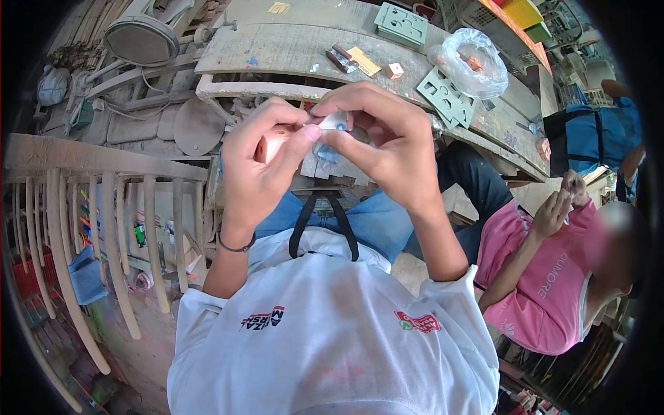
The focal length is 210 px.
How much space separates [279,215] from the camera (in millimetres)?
486

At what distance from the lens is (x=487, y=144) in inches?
19.72

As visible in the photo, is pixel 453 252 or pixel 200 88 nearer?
pixel 453 252

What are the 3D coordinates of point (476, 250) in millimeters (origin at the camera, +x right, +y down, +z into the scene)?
(478, 120, 559)

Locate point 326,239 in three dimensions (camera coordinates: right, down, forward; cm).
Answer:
(-0.3, 5.5, 44.8)

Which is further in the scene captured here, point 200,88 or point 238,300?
point 200,88

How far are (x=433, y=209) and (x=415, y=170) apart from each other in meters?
0.05

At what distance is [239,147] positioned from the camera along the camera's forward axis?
140 millimetres

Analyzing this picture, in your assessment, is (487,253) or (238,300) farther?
(487,253)

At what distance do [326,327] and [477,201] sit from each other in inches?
27.98

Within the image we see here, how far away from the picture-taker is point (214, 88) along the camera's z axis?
1.416 ft

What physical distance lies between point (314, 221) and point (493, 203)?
24.25 inches

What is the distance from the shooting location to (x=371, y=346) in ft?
0.57

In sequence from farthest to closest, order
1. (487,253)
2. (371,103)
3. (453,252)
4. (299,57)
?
(487,253) > (299,57) > (453,252) > (371,103)

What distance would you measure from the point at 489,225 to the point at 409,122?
637 millimetres

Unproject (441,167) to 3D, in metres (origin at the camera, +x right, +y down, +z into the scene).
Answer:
(0.462, -0.187, 0.761)

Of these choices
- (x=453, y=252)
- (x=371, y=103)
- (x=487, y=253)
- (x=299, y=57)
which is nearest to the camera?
(x=371, y=103)

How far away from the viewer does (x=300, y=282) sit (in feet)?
0.85

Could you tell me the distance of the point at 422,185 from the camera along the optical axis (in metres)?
0.16

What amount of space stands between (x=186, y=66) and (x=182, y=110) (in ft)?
1.24

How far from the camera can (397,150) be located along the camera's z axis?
0.14m

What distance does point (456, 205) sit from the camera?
115.1cm

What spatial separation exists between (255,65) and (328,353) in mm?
583
